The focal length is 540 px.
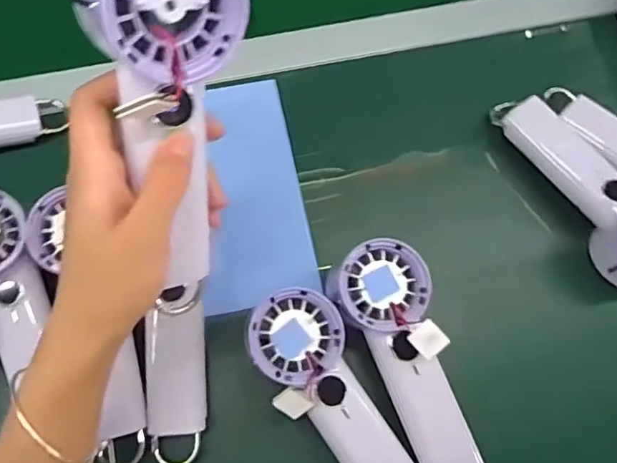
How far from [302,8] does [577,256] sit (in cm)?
50.2

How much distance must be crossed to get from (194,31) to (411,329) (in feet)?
0.793

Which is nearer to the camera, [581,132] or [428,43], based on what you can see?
[581,132]

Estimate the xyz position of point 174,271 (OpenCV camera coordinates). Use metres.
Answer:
(-0.070, 0.020, 0.276)

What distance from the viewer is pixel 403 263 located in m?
0.392

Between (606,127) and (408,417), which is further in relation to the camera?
(606,127)

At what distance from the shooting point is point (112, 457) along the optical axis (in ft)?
1.265

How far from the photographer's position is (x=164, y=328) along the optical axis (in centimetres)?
39.3

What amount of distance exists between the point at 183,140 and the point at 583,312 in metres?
0.394

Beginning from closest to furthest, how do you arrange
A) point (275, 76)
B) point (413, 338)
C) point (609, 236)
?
1. point (413, 338)
2. point (609, 236)
3. point (275, 76)

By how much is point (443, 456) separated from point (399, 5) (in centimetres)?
59.4

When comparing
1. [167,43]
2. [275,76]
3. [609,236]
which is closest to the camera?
[167,43]

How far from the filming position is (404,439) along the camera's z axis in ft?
1.290

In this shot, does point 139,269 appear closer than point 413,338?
Yes

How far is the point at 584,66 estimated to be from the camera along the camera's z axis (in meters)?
0.520

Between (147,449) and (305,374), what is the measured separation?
0.413 ft

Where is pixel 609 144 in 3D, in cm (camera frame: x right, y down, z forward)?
(24.4, -7.1, 45.9)

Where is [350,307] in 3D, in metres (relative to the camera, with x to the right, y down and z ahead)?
(0.028, 0.052, 0.379)

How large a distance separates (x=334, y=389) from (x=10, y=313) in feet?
0.773

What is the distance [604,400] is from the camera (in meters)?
0.487

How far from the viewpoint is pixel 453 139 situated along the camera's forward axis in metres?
0.563

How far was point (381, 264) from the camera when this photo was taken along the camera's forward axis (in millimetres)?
388

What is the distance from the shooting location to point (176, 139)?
25.2 centimetres
